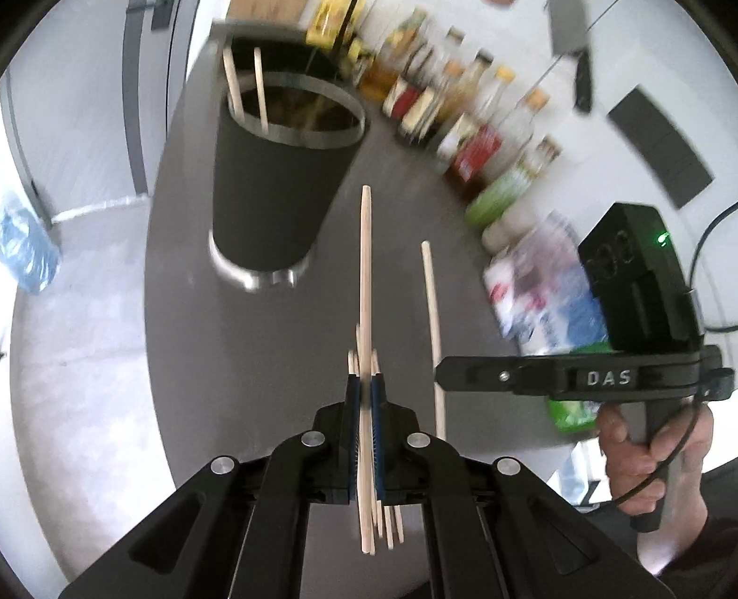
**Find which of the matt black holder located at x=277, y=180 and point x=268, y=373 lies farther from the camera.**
point x=268, y=373

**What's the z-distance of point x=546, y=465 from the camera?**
around 31.8 centimetres

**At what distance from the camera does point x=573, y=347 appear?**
around 31.9 centimetres

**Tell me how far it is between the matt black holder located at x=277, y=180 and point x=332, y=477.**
around 15.9 centimetres

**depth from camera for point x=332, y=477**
around 6.8 centimetres

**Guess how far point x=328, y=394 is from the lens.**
around 25.1 centimetres

